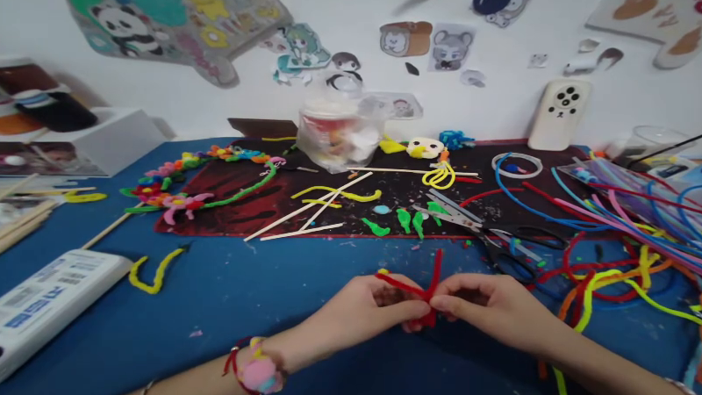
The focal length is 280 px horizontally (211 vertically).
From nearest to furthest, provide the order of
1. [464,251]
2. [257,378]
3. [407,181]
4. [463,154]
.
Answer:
[257,378]
[464,251]
[407,181]
[463,154]

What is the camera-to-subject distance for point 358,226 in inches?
15.32

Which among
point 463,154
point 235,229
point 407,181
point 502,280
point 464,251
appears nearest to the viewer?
point 502,280

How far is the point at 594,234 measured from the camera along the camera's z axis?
34.2 centimetres

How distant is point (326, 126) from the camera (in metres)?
0.427

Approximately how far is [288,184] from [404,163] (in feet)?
0.687

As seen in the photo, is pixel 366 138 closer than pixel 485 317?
No

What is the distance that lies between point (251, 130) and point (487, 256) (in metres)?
0.550

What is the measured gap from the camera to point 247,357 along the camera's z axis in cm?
22.3

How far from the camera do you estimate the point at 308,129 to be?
0.434 m

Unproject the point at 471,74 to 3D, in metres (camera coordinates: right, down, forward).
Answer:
(0.215, -0.289, 0.460)

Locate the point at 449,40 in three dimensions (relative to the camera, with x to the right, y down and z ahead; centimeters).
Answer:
(15.8, -33.3, 41.7)

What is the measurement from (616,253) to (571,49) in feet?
1.409

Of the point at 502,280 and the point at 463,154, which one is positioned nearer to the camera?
the point at 502,280

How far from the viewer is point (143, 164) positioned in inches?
23.27

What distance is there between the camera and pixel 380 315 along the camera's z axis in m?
0.228

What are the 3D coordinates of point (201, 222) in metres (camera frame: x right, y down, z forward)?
(-0.202, 0.045, 0.420)

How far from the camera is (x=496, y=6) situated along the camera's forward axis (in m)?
0.368

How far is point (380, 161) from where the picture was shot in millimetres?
510

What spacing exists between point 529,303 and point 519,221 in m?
0.198

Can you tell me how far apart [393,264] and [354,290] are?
0.331 ft

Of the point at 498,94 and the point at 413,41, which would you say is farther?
the point at 498,94

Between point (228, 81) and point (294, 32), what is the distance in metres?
0.172
